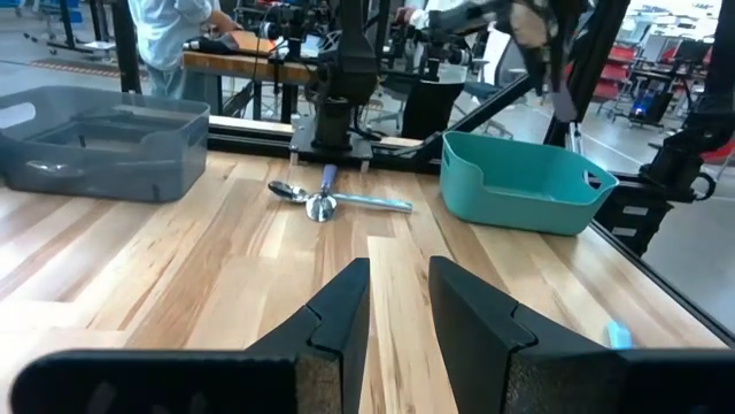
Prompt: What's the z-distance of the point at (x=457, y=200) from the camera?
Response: Depth: 46.3 cm.

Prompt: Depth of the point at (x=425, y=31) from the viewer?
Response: The camera is 166.0 cm from the point at (x=425, y=31).

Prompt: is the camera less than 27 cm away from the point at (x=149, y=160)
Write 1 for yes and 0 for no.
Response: 0

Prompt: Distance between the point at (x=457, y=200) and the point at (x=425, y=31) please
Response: approx 144.0 cm

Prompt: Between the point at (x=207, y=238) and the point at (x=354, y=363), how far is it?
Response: It comes to 33.2 cm.

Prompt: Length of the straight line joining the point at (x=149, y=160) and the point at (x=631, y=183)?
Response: Looks like 73.7 cm.

